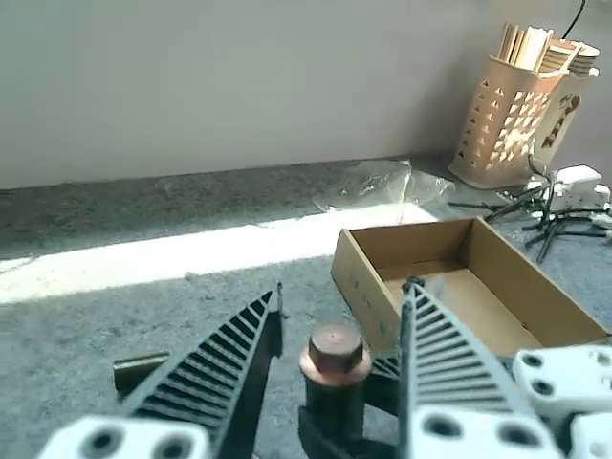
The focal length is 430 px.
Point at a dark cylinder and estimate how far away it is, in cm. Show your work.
Position in the image: (337, 360)
Opposite edges: (329, 434), (338, 325)
Apparent span = √((338 − 329)² + (434 − 325)²) = 109 px
Physical span ≈ 3.1 cm
Depth = focal length × physical span ÷ apparent span = 430 × 3.1 ÷ 109 = 12.2 cm
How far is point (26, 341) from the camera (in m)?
0.291
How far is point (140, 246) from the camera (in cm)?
39.1
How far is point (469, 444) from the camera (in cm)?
7.0
